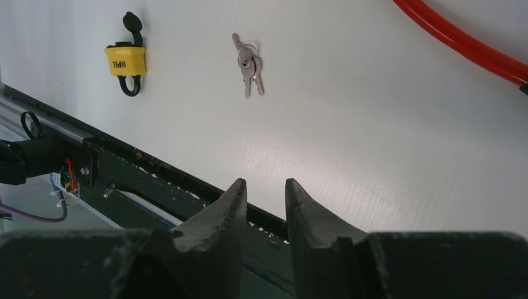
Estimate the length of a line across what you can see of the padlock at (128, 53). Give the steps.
Real size ≈ 4.5 cm
Edges: (108, 56), (144, 52)
Apparent size = √((144 - 108)² + (56 - 52)²) = 36 px
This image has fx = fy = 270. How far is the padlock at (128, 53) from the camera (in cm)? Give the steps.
Distance = focal length × real size / apparent size = 270 × 4.5 / 36 = 33.8 cm
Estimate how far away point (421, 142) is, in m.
0.218
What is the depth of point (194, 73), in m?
0.315
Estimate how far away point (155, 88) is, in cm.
35.0
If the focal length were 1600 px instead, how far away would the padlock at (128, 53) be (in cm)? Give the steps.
Distance = focal length × real size / apparent size = 1600 × 4.5 / 36 = 200.0 cm
